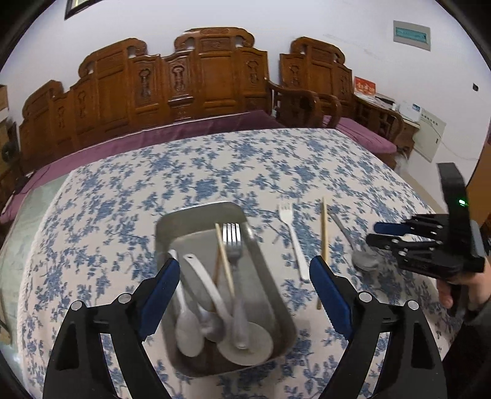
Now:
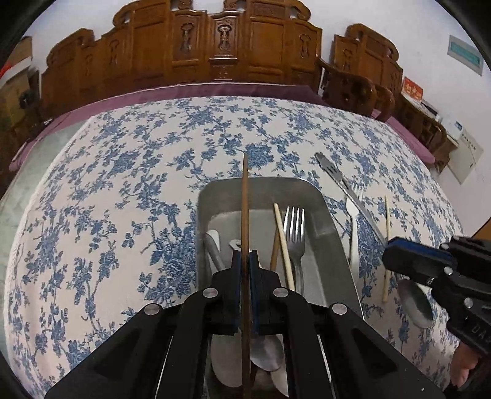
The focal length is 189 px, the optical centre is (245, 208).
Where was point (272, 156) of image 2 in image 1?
[216, 187]
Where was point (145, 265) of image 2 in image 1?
[129, 281]
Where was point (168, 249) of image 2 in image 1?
[144, 267]
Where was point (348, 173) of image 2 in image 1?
[285, 186]
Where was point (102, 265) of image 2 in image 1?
[98, 286]
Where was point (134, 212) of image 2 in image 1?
[117, 246]
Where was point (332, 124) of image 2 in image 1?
[274, 144]
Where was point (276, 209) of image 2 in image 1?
[216, 227]
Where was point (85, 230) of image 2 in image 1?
[83, 263]
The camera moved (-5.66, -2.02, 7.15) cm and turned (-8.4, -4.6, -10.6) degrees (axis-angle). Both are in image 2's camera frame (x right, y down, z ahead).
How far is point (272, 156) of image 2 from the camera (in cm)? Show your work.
Same point in image 1: (216, 187)
Lens distortion: small
Corrected for the turn = (216, 187) rotated by (8.4, 4.6, 10.6) degrees = (238, 155)
Parallax in x = 238 - 272 = -34 px
Pixels from centre = 238 - 245 = -7 px
Depth = (focal length * move right - pixels from centre * move ahead) / parallax = (189 * (-5.66) - (-7) * 7.15) / (-34) = (-1069.74 - (-50.05)) / (-34) = -1019.69 / (-34) = 30.0 cm
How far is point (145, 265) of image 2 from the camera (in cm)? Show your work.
Same point in image 1: (129, 281)
Lens distortion: too large to triangulate
Depth by eye ~ 17.2 cm
